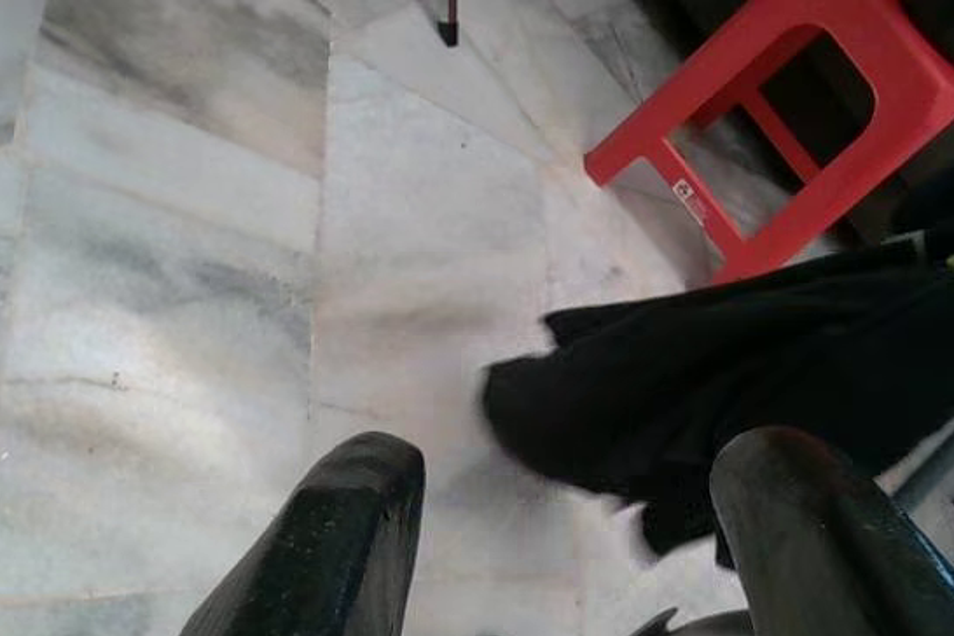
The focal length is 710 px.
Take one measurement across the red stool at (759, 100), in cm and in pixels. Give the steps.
Real size ~ 29.9 cm
Edges: (705, 44), (856, 202)
Size in the image = sqrt((856 - 705)**2 + (202 - 44)**2) = 219 px
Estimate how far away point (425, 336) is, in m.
0.885
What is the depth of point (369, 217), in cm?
89.9
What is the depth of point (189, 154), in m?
0.805
